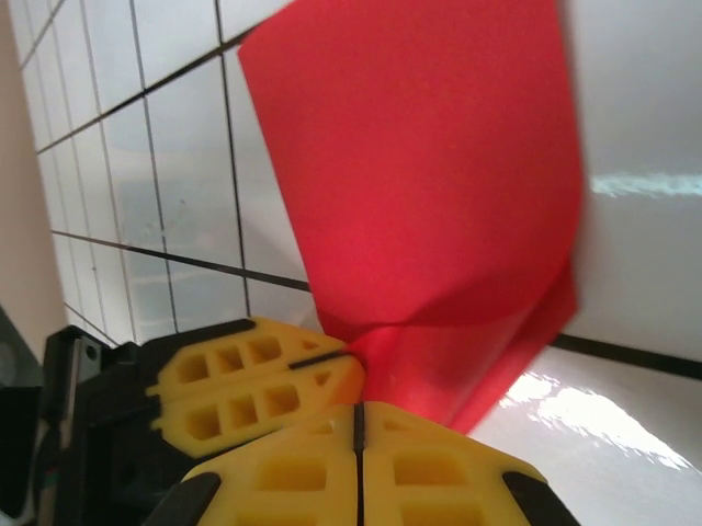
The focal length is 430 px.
Compare the depth of the point at (645, 269) and the point at (441, 37); which is closer to the camera?
point at (645, 269)
How far back from the lens is the point at (562, 329), in mm?
100
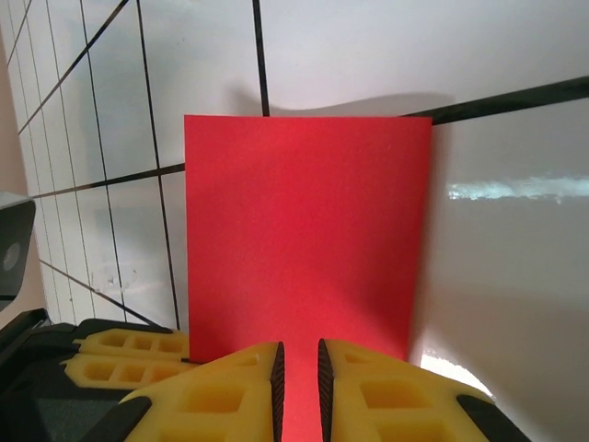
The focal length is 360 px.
Compare the depth of the point at (539, 397) and the point at (105, 405); which is closer to the camera?
point at (539, 397)
How far back from the lens is the point at (419, 400), in mm?
66
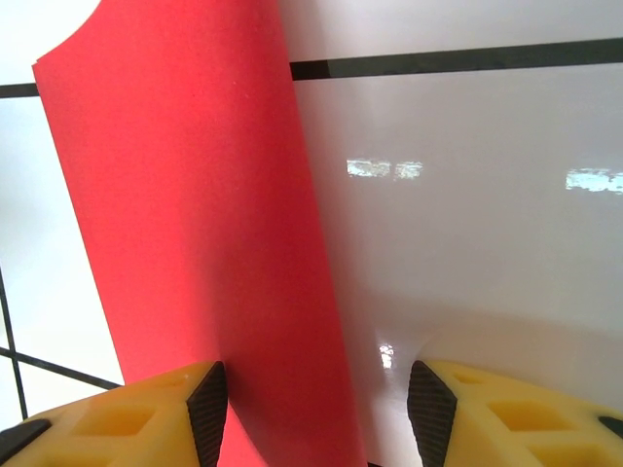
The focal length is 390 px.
How far back from the lens is the point at (278, 293), in mm?
93
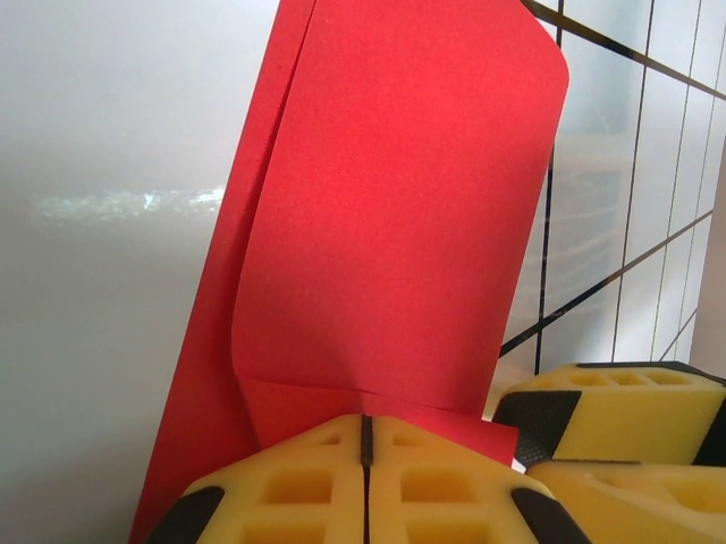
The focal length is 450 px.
How far back from the lens is the point at (461, 431), in mm?
115
